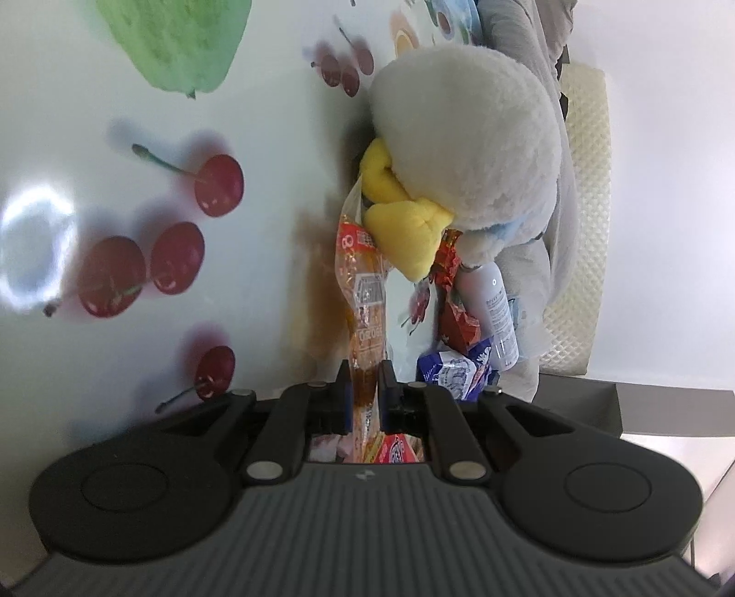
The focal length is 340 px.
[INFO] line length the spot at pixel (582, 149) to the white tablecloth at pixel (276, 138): 74.9 inches
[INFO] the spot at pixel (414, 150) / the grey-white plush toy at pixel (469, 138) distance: 1.1 inches
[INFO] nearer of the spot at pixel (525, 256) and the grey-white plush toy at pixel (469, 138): The grey-white plush toy at pixel (469, 138)
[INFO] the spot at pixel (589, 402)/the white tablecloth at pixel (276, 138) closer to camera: The white tablecloth at pixel (276, 138)
